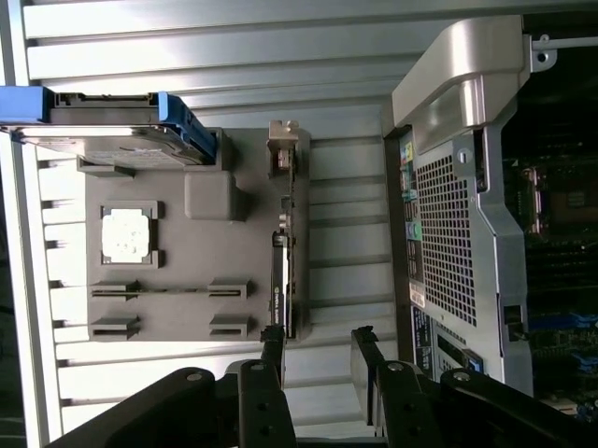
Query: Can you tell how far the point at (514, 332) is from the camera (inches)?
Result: Roughly 7.9 inches.
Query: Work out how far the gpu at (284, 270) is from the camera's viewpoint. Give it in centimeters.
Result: Roughly 28.5 centimeters.
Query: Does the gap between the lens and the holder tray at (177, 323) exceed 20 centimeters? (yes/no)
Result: Yes.
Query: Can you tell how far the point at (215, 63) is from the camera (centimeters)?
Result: Roughly 36.3 centimeters.
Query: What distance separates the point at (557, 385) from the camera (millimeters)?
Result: Roughly 353 millimeters.
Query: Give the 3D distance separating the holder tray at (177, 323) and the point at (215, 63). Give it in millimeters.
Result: Roughly 260 millimeters.
